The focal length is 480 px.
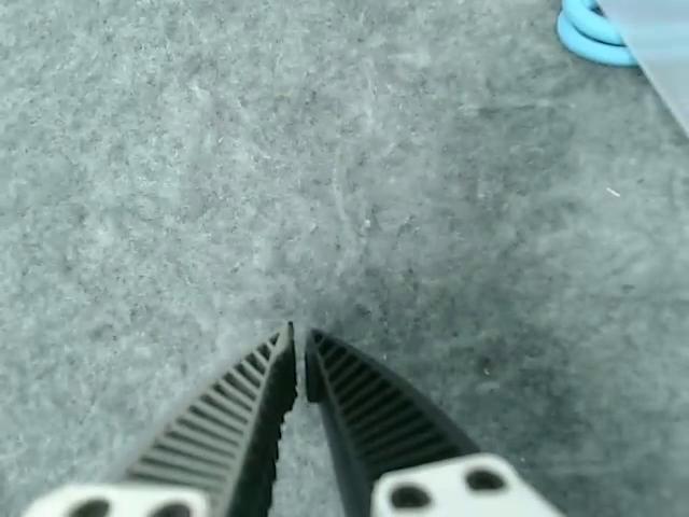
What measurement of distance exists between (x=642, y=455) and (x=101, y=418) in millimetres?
154

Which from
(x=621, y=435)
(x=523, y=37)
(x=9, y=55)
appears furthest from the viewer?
(x=9, y=55)

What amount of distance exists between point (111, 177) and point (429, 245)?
0.112 metres

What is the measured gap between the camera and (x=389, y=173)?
0.490 feet

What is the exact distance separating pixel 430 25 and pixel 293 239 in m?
0.081

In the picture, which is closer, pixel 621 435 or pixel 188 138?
pixel 621 435

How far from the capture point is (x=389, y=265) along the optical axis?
14.4 cm

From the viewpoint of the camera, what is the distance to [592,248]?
134 millimetres

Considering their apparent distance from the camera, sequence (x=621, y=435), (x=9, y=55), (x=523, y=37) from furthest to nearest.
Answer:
(x=9, y=55) → (x=523, y=37) → (x=621, y=435)

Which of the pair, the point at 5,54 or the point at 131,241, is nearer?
the point at 131,241

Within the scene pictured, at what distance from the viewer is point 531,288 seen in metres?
0.135

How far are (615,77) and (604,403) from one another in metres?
0.092

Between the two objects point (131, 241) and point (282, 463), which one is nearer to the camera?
point (282, 463)

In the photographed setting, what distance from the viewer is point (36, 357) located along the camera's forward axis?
0.531 ft

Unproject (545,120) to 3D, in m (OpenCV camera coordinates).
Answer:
(0.059, -0.041, 0.143)

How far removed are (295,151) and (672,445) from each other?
0.132 m

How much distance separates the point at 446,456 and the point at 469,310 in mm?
60

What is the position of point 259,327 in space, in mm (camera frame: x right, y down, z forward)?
(-25, 21, 148)

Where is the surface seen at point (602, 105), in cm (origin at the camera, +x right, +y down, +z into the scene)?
(7.4, -4.5, 14.0)

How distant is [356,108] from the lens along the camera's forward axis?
15.6 centimetres

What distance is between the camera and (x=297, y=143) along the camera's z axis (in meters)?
0.158

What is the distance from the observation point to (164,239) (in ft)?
0.527

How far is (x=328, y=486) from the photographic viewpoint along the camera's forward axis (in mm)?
136
